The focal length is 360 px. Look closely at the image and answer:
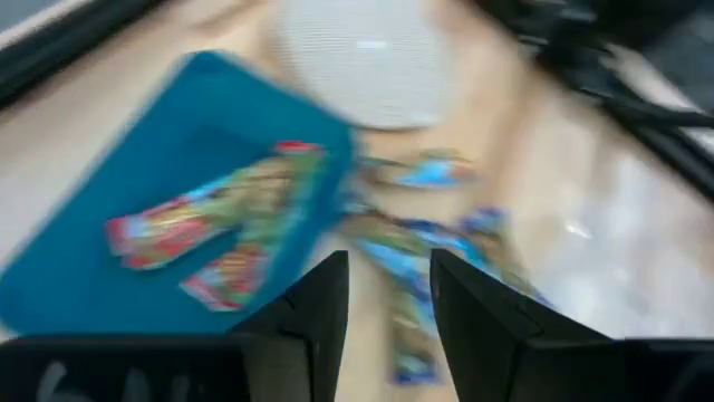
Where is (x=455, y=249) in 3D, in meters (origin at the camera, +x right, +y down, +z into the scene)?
(0.083, 0.039, 0.313)

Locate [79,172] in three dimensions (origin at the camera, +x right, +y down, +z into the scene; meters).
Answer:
(-0.193, -0.022, 0.246)

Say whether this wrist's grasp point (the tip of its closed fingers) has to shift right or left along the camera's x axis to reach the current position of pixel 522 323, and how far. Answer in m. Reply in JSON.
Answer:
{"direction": "right", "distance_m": 0.019}

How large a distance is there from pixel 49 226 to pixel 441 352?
27.2cm

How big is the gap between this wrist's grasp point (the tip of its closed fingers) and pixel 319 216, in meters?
0.145

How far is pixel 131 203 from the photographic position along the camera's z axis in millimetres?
244

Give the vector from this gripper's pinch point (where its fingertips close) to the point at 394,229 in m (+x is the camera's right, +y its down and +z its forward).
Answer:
(0.017, 0.001, 0.177)

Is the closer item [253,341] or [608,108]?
[253,341]

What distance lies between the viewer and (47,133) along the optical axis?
0.247 meters

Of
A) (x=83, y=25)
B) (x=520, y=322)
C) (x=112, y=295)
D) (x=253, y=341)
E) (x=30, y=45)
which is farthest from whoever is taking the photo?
(x=83, y=25)

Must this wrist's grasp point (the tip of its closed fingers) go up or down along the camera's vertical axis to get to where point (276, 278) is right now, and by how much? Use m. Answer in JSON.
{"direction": "down", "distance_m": 0.029}

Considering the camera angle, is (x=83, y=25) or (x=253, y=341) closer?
(x=253, y=341)

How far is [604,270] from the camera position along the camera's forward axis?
406 mm

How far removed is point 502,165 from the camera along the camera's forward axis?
40.6cm

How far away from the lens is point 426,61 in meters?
0.411

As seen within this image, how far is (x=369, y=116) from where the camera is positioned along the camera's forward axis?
0.350 m

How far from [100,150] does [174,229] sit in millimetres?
87

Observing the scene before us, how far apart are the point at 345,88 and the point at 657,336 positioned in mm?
436

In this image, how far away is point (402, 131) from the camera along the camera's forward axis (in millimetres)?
368

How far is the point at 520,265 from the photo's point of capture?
1.189 ft

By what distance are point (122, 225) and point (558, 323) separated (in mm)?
247

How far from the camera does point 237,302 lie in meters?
0.236

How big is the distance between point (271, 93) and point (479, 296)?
0.693 feet

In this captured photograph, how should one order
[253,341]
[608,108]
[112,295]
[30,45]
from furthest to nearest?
[608,108] > [30,45] > [112,295] > [253,341]

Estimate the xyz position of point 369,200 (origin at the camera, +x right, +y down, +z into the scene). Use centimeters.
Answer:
(0.9, -0.4, 32.4)

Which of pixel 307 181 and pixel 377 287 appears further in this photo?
pixel 377 287

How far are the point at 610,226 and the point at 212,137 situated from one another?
459mm
